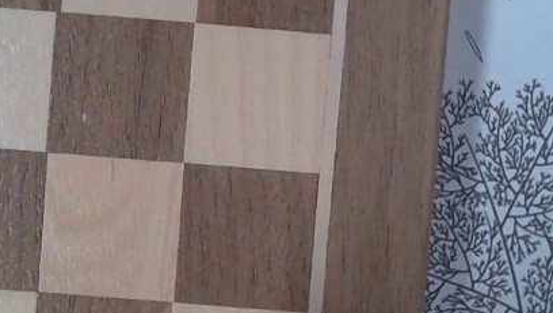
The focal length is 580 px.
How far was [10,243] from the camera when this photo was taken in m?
0.123

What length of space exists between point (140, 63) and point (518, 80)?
0.099 meters

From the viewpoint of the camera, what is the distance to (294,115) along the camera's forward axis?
0.423ft

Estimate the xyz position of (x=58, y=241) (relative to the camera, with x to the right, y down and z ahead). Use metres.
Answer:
(-0.048, 0.019, 0.124)

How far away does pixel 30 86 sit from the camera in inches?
4.90

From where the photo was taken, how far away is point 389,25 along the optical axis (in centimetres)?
13.1

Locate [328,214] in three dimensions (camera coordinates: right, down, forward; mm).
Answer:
(11, 13, 129)

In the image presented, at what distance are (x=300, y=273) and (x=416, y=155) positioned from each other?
37 millimetres

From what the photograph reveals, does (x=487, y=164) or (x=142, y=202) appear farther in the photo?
(x=487, y=164)

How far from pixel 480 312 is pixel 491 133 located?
4.8 centimetres

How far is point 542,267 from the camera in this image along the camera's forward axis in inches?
6.18

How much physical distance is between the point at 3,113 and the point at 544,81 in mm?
135

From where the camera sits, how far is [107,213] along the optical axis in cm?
12.5

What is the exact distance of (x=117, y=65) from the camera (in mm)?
126

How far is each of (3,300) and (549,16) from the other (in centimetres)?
15.3

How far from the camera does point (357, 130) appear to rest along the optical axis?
0.130 metres

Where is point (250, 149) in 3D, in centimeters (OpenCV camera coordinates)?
(-0.6, -0.1, 12.8)

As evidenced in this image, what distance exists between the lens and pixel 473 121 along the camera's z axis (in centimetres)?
15.7

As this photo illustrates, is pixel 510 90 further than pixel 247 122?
Yes

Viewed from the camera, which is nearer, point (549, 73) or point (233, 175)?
point (233, 175)
